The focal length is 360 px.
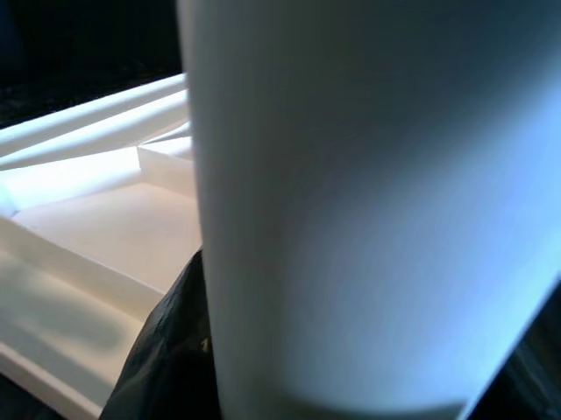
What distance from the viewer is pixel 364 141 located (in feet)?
0.14

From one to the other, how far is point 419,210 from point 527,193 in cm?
1.5

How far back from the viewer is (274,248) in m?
0.05

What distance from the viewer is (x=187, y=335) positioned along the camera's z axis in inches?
2.43

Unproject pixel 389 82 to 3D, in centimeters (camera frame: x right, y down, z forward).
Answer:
(1.2, -1.4, 4.0)

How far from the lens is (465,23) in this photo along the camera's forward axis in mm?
38

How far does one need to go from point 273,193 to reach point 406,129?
1.8cm

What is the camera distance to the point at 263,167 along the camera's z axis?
1.84 inches

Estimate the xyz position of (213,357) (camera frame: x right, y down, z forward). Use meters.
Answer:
(-0.012, 0.026, 0.061)

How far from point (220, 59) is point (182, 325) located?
0.149ft

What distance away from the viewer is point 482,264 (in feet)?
0.17

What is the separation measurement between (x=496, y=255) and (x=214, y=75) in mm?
48

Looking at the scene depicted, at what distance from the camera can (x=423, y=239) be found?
4.9 cm

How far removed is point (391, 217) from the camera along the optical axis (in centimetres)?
4.8

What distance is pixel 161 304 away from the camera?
0.07 m

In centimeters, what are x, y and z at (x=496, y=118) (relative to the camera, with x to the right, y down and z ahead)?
(2.6, -1.1, 4.3)

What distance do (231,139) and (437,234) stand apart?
3.2 centimetres
